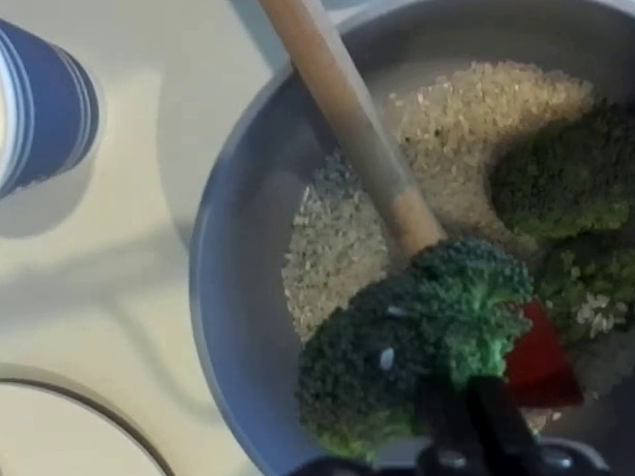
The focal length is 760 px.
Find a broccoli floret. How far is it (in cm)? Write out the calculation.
Position in the image: (569, 175)
Edges: (550, 124), (595, 231)
Size in the image = sqrt((595 - 550)^2 + (231 - 124)^2) = 116 px
True size ≈ 4.8 cm
Distance = focal length * true size / size in the image = 760 * 4.8 / 116 = 31.4 cm
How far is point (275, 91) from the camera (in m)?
0.239
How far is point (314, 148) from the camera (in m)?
0.334
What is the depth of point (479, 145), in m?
0.331
